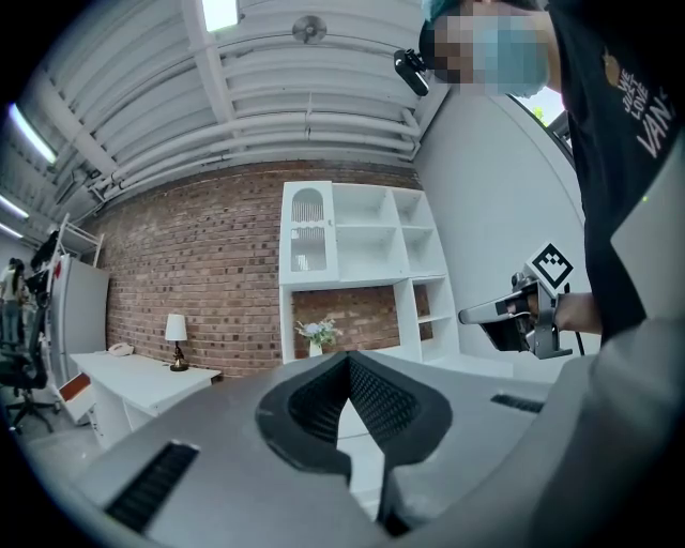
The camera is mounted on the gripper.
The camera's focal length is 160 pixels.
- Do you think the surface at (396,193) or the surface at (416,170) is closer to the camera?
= surface at (396,193)
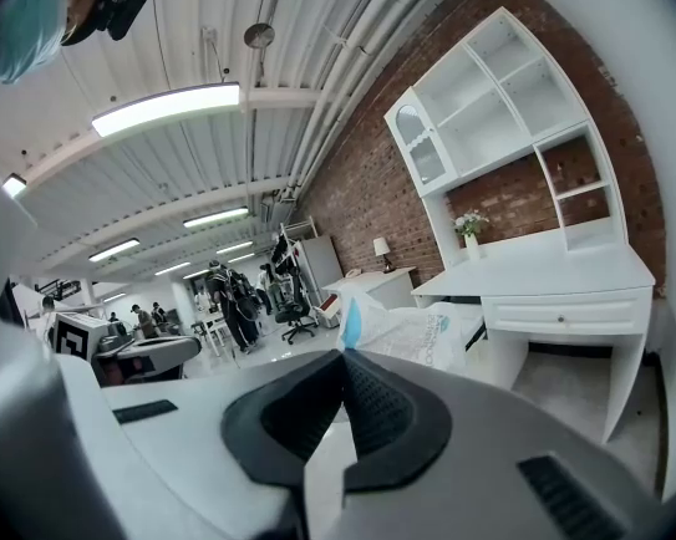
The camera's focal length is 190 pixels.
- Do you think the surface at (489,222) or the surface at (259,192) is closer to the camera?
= surface at (489,222)
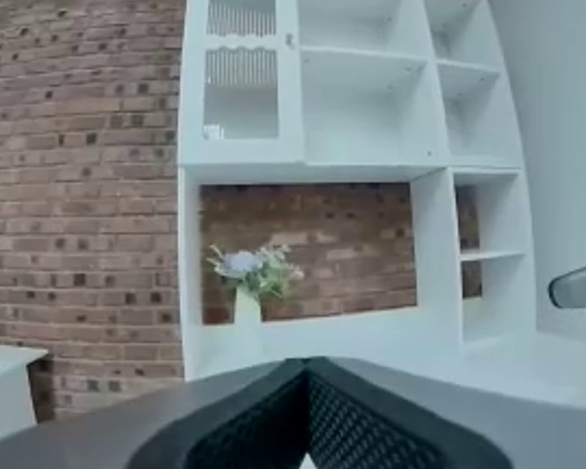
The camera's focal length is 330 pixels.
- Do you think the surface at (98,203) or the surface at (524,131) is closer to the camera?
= surface at (98,203)
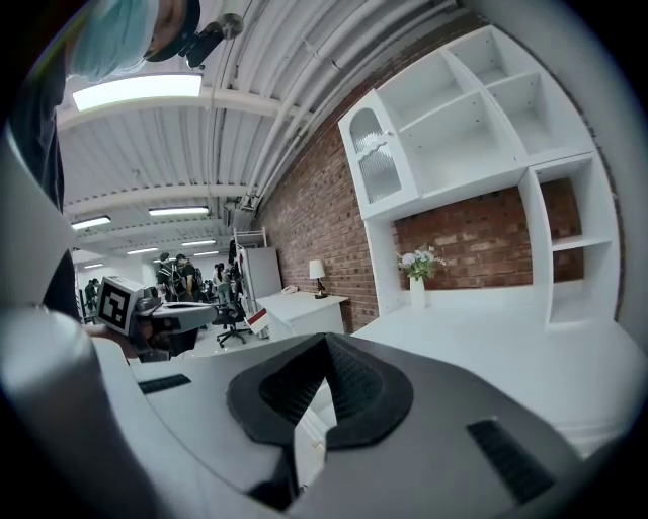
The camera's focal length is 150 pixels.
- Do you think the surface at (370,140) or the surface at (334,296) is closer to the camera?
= surface at (370,140)
